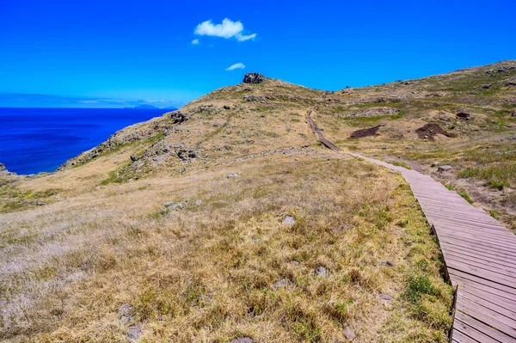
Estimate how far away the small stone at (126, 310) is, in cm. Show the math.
Edge pixels: (117, 310), (134, 310)
True size ≈ 38.3 cm
Size in the image = 134 - 117 = 17 px
Focal length ≈ 230 px
Distance from the camera = focal length * true size / size in the image = 230 * 38.3 / 17 = 518.2 cm
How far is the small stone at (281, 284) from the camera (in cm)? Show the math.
Edge pixels: (272, 284), (288, 283)
True size ≈ 39.8 cm
Size in the image = sqrt((288 - 272)^2 + (284 - 283)^2) = 16 px
Distance from the camera = focal length * true size / size in the image = 230 * 39.8 / 16 = 572.1 cm
